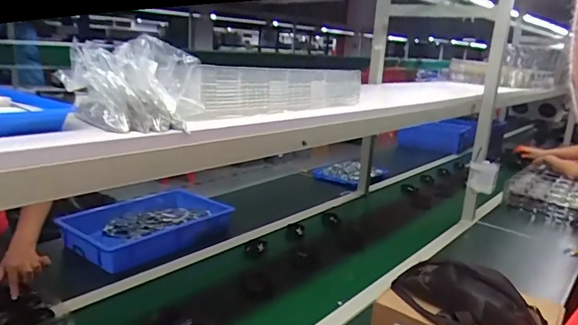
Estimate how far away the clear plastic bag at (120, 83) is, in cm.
59.9
